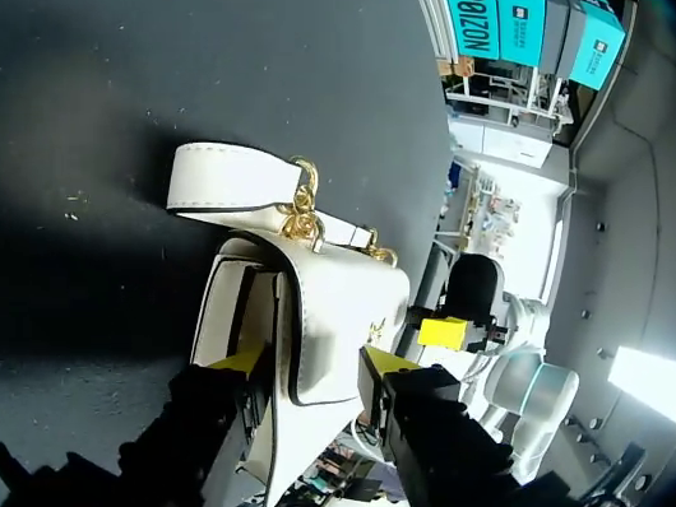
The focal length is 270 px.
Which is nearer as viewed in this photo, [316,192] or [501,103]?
[316,192]

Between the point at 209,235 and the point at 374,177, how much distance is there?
0.582ft

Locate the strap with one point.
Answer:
[232,178]

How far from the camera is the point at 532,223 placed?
3.87 metres

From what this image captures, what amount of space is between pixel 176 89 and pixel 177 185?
0.04 meters

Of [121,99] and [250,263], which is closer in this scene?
[121,99]

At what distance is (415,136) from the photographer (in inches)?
13.47

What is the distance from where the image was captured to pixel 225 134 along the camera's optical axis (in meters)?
0.10

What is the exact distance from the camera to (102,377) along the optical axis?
6.9 cm

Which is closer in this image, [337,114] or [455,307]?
[337,114]

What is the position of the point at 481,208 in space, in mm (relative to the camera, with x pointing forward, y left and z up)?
(4243, -2541, 787)

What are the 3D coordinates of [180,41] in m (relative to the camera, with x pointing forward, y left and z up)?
(0.064, 0.057, 0.081)

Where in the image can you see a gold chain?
[305,204]

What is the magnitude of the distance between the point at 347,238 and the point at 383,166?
0.09 m

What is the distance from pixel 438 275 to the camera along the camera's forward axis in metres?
1.12

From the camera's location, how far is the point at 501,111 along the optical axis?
110.61 inches

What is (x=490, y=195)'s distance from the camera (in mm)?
4176

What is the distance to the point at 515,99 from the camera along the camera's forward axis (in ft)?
8.33

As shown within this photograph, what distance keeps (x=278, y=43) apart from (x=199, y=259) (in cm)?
11.4
